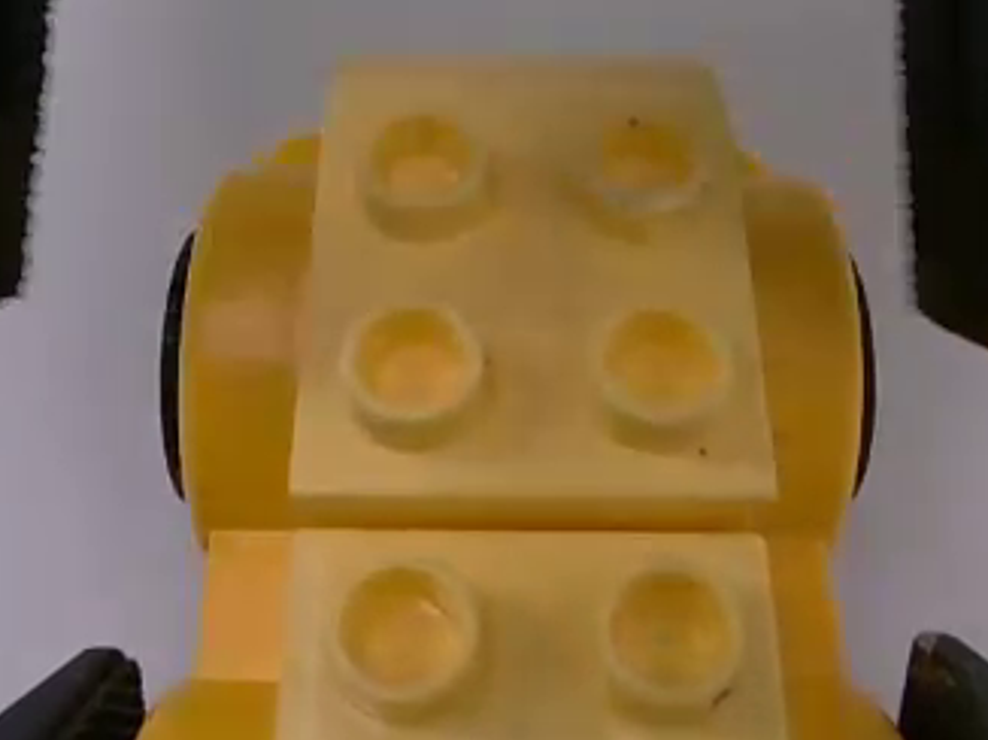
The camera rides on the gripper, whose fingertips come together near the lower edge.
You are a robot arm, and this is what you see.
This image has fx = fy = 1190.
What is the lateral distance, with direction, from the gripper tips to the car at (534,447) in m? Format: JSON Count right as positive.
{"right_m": 0.001}
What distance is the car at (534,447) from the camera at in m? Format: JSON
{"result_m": 0.081}
